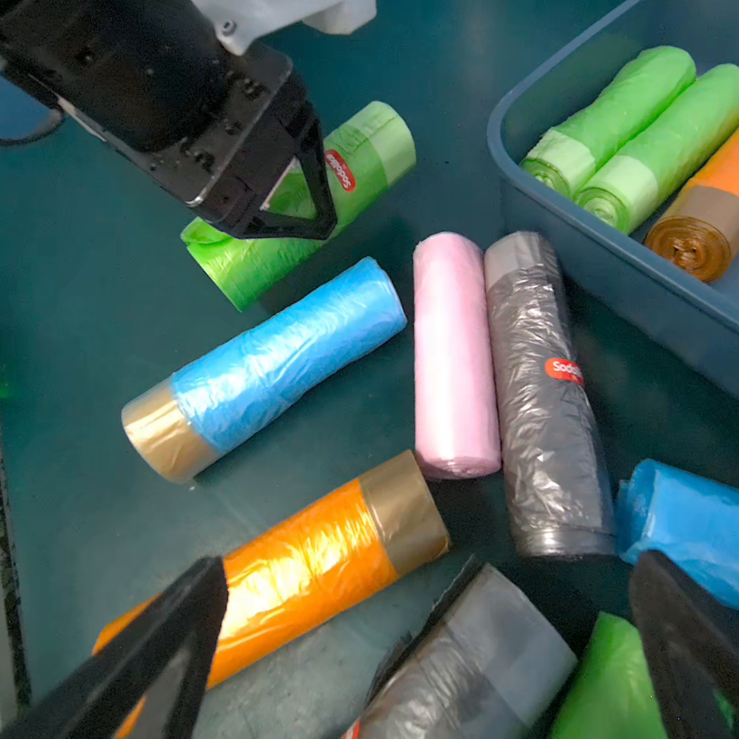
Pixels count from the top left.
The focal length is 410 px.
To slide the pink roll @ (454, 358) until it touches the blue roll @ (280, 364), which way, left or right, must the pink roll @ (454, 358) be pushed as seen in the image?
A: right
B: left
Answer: B: left
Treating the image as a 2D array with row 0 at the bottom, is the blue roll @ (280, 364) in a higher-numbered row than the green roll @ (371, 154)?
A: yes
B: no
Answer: B: no
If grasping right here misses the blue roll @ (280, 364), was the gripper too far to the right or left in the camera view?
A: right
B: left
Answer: A: right
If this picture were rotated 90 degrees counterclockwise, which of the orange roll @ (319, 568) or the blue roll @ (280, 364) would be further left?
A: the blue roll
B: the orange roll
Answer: A: the blue roll
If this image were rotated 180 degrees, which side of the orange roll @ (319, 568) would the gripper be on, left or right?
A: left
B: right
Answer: A: left
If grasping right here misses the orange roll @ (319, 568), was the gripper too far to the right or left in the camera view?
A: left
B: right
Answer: B: right
